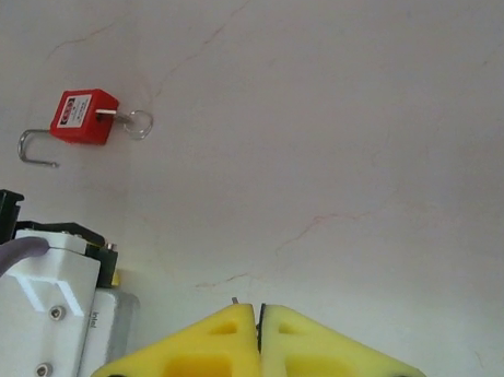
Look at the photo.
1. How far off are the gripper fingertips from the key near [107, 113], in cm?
26 cm.
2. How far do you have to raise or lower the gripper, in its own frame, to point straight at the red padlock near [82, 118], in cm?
3 cm down.
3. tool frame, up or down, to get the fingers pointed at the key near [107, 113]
Down.
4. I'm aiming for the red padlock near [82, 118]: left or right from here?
Left.
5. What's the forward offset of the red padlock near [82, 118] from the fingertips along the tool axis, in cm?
24 cm.
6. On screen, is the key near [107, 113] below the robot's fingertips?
No.
